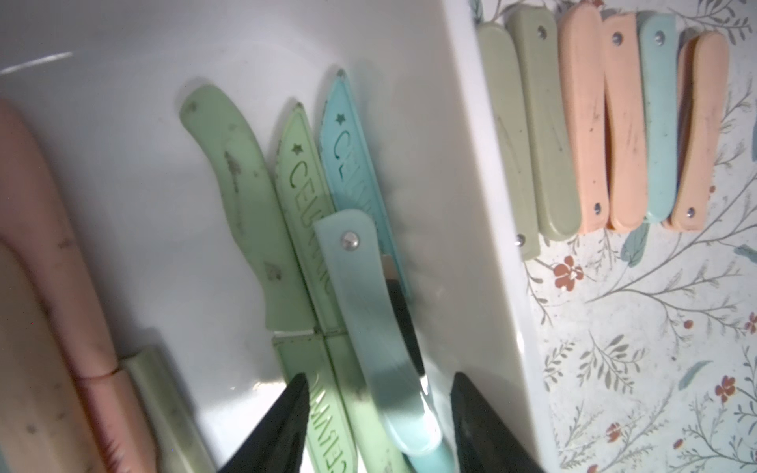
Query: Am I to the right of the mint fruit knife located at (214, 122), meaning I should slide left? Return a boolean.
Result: True
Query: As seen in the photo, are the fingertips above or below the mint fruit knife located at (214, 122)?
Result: Below
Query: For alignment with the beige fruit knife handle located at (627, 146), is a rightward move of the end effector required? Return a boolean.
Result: True
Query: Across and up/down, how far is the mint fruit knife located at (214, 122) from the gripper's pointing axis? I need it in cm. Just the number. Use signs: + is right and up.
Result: [-5.6, 8.0]
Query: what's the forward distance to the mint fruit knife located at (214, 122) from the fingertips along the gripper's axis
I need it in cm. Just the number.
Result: 3.4
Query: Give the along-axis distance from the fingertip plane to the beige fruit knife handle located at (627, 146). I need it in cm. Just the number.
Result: 7.5
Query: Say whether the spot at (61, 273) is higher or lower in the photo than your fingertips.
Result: Higher
